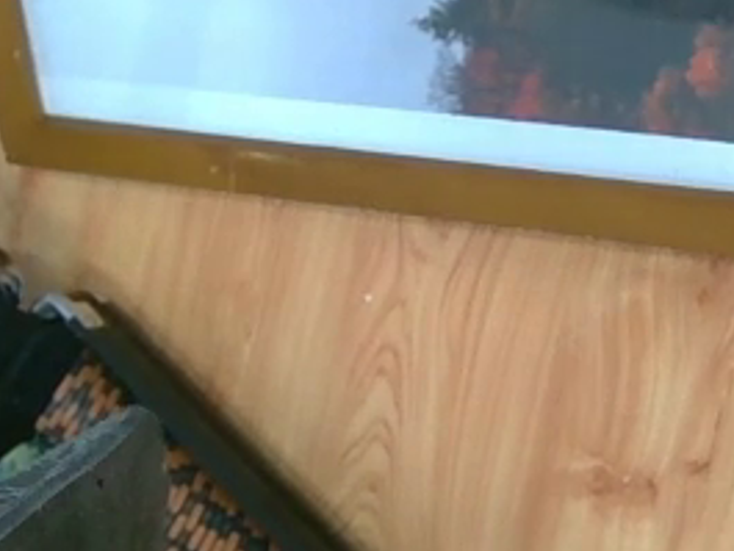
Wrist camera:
- Tell me the distance from the viewpoint to the surface at column 270, row 247.
- 0.485 metres
- I'd like to know the distance between the surface at column 114, row 394 and the surface at column 270, row 247.
- 0.084 metres
- Could you work out the distance between the surface at column 364, row 217 and the surface at column 283, row 544?
- 0.127 metres
- If I'm looking through this camera, how far away is the surface at column 283, row 544?
- 0.453 metres
- What depth would a depth sensor at the camera report for the surface at column 114, row 394?
- 0.487 metres
- If I'm looking through this camera, how far away is the surface at column 533, row 466?
- 0.437 metres
- Compute the depth of the surface at column 552, row 84 in camera coordinates.
- 0.411 metres
